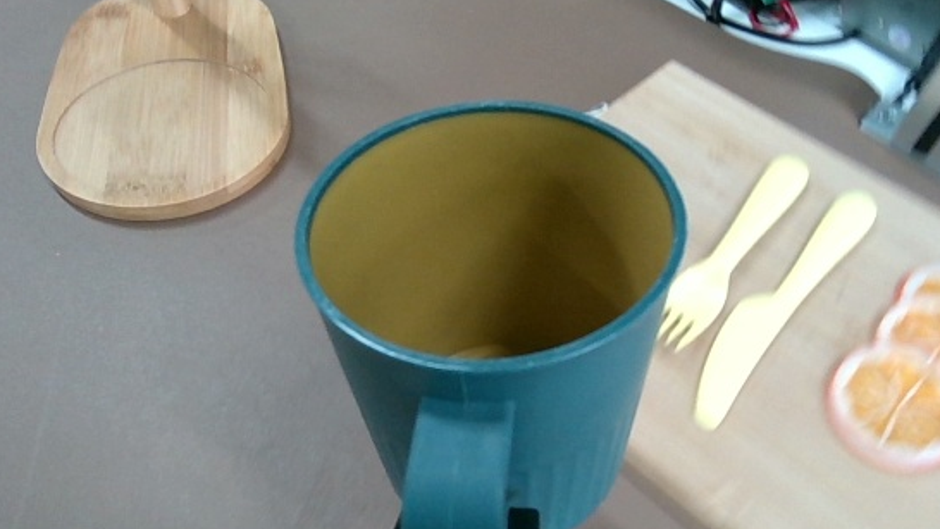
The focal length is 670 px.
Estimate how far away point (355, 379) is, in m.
0.143
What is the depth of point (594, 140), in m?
0.164
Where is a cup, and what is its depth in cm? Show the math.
Location: (491, 248)
Edges: (444, 109), (592, 510)
Size in the image = √((592 - 444)² + (510 - 109)²) = 427 px
True size ≈ 11.2 cm
Distance = focal length · true size / size in the image = 670 · 11.2 / 427 = 17.6 cm
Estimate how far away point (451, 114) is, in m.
0.167
